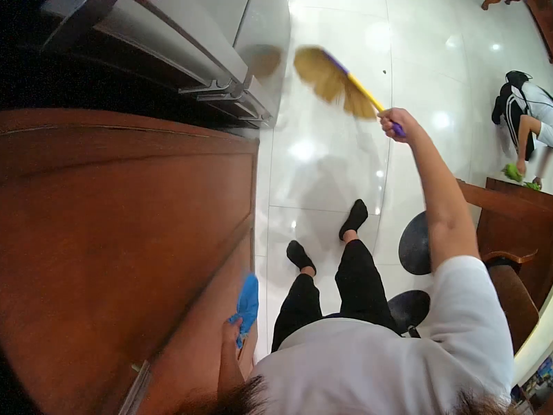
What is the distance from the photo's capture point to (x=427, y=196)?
1.012 ft

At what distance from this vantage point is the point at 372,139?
0.954 metres

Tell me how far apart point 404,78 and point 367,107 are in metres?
0.323

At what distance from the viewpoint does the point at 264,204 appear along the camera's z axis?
1127 millimetres

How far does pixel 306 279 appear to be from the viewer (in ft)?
3.334

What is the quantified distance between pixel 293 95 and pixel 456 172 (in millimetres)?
1046

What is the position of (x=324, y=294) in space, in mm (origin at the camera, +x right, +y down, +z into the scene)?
(226, 424, 956)

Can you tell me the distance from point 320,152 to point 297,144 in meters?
0.123

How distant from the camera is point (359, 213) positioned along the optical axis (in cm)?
105.1

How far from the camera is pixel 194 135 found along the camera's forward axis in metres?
0.457

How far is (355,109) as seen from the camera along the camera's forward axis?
92.4cm

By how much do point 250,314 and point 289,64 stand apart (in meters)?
1.151

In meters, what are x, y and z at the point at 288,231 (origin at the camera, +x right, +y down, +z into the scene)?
(0.064, 0.129, 1.143)

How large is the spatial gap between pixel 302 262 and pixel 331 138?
2.246ft

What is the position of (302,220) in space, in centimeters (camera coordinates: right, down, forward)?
(13.4, 6.6, 110.4)

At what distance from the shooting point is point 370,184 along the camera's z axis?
100.8 centimetres

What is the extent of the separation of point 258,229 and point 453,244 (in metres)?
1.002

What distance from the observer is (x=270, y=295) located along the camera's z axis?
1265 mm
